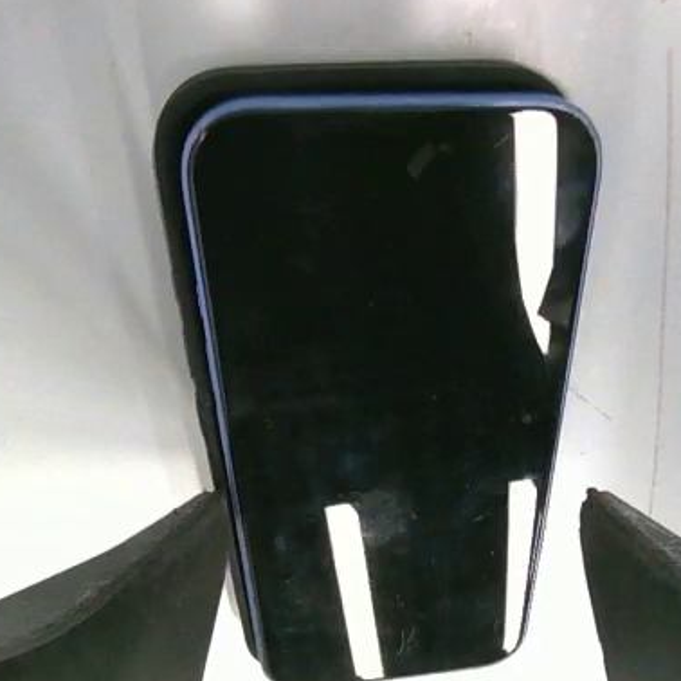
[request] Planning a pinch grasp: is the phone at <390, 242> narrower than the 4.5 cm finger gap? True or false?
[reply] false
